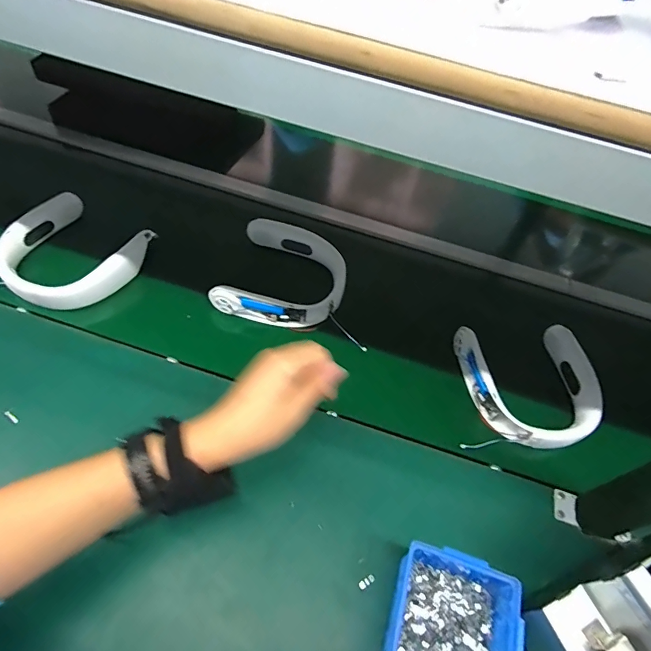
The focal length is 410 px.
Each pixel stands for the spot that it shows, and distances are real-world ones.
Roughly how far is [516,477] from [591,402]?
18.1cm

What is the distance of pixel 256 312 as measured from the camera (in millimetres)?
678

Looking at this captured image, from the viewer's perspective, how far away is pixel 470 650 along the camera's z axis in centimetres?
43.5

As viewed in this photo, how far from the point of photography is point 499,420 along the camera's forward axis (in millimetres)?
613

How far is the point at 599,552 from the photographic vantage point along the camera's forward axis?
19.85 inches

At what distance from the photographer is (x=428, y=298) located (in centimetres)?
93.3

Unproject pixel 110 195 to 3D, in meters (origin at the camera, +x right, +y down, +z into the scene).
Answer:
(-0.615, -0.375, 1.215)

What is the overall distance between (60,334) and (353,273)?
1.940 feet

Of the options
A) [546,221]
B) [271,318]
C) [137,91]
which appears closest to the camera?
[271,318]

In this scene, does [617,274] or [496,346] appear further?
[617,274]

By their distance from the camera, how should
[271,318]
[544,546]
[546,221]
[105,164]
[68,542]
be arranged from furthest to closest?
[546,221]
[105,164]
[271,318]
[544,546]
[68,542]

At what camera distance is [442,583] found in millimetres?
472

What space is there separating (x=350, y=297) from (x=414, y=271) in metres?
0.160

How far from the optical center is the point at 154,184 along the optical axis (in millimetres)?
1221

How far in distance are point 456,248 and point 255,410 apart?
0.631 m

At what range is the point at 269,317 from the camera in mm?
679

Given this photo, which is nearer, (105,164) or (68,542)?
(68,542)

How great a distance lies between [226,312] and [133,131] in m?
0.686

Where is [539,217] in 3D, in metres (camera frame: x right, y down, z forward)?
(0.705, -0.358, 1.337)

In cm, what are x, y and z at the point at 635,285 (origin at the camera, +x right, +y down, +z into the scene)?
(111.7, -14.6, 144.8)

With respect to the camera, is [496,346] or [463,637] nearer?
[463,637]

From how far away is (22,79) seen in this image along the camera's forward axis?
161.0 centimetres

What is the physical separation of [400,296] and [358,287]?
0.324 ft
